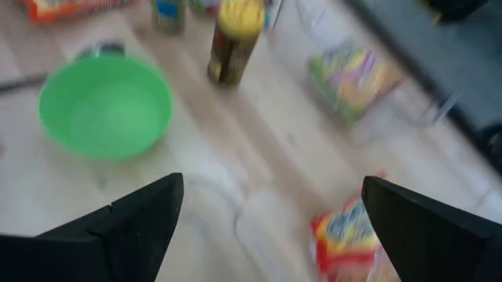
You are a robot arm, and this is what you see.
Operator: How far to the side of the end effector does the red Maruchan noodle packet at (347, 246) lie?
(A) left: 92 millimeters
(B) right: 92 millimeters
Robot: B
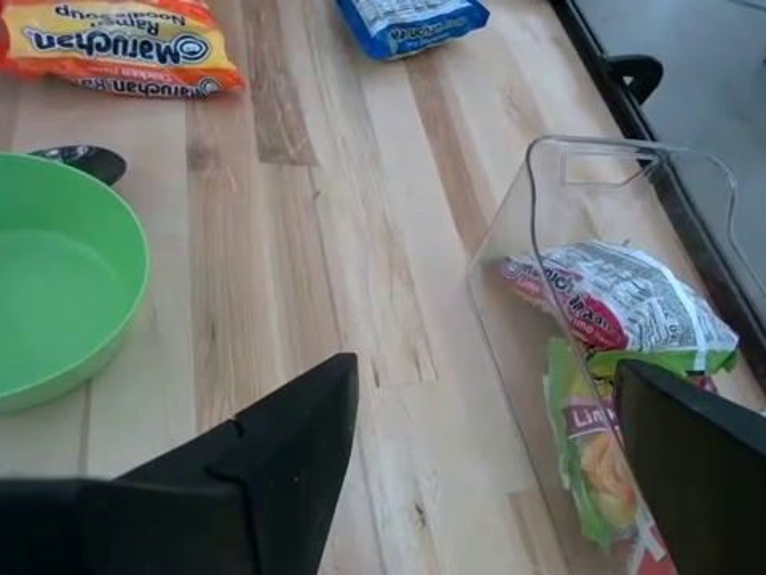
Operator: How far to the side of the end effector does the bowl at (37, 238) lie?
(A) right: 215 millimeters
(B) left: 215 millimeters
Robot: B
